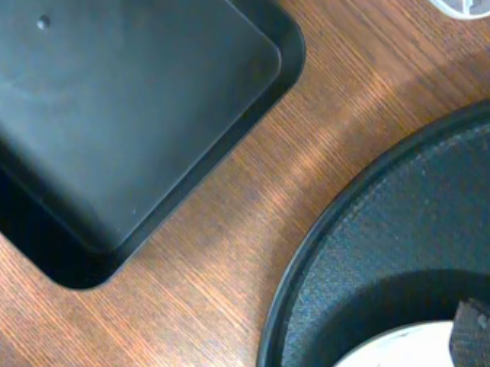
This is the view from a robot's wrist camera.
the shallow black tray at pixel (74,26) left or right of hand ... left
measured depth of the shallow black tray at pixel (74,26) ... 11.0 in
